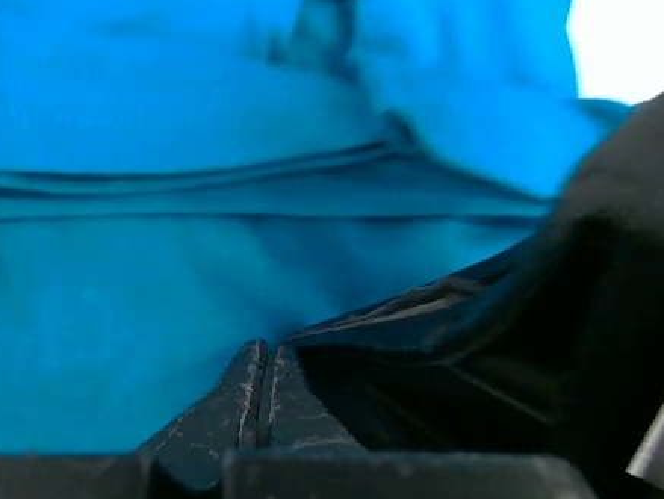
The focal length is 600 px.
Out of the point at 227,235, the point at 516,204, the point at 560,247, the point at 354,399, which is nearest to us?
the point at 560,247

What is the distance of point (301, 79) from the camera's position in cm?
15.7

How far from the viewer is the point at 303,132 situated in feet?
0.495

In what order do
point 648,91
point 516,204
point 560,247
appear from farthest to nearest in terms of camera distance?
point 648,91
point 516,204
point 560,247

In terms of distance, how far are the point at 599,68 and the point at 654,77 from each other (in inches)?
1.16

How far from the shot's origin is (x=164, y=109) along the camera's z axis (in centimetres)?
13.8

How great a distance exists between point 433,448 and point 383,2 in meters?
0.125

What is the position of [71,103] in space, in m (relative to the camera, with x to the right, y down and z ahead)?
(-0.057, -0.032, 0.129)

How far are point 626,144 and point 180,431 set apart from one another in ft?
0.231

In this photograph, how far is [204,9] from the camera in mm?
159

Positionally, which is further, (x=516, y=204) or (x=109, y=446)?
(x=516, y=204)

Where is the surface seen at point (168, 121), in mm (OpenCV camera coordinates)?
(-38, -29, 137)

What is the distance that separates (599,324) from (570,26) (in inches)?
7.25

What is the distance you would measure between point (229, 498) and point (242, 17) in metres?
0.149

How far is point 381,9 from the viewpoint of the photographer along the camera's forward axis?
17.3cm

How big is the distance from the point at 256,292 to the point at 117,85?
60 millimetres

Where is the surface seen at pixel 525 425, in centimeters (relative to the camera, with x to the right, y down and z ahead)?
(2.8, 2.5, 8.6)

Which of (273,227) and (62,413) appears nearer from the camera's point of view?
(62,413)

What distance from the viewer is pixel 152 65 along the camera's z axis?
0.463 ft

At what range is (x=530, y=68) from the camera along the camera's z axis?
0.200 meters

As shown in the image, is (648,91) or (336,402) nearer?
(336,402)

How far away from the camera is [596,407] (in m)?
0.069

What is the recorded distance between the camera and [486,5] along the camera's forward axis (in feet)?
0.646
